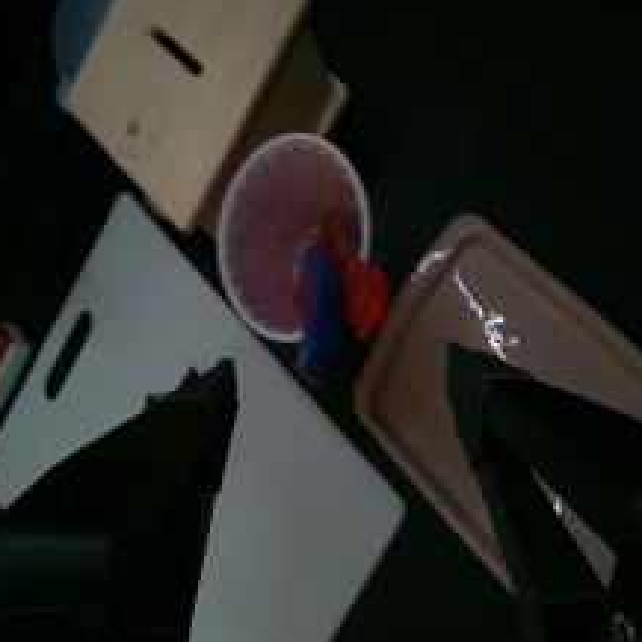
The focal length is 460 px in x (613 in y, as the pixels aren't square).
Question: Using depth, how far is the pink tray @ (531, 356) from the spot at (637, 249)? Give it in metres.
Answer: 0.092 metres

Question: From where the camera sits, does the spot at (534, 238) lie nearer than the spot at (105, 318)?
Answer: Yes

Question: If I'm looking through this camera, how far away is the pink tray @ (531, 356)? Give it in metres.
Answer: 0.340 metres

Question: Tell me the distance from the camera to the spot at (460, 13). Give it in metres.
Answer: 0.389 metres

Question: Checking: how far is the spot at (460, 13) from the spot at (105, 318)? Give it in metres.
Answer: 0.393 metres

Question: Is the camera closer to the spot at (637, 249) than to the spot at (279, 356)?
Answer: Yes

